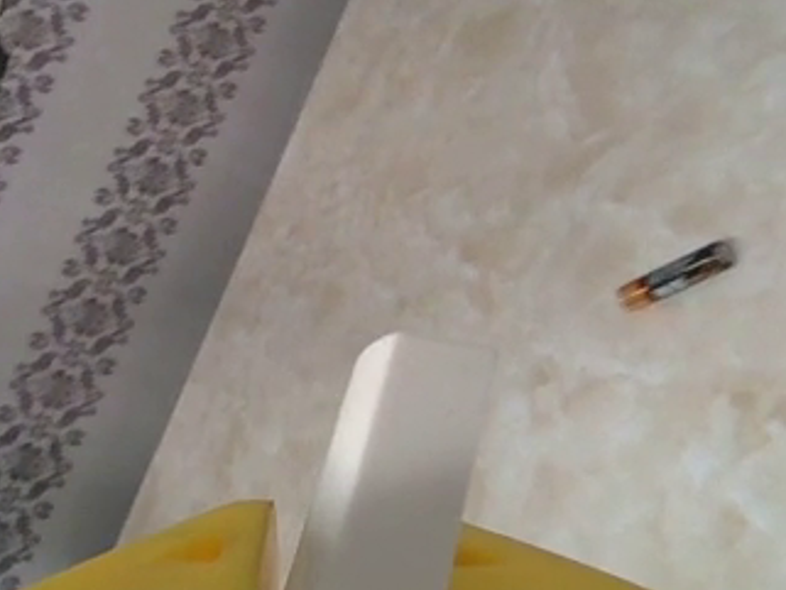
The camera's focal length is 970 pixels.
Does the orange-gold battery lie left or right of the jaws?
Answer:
right
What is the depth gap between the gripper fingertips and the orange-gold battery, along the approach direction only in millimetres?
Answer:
about 216 mm
